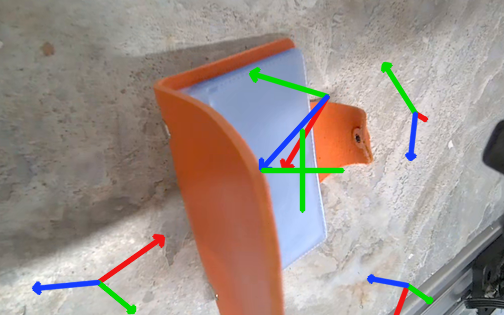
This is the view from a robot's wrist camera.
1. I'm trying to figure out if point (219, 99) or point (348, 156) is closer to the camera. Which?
point (219, 99)
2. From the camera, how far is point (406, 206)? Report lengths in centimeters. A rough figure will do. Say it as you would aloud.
twenty-three centimetres
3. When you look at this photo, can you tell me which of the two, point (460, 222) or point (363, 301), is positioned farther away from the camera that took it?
point (460, 222)
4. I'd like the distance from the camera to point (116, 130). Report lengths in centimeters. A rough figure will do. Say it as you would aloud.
thirteen centimetres
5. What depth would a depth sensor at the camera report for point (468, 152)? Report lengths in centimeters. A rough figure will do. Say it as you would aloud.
twenty-six centimetres
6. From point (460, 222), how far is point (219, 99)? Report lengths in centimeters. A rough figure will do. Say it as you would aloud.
twenty-five centimetres
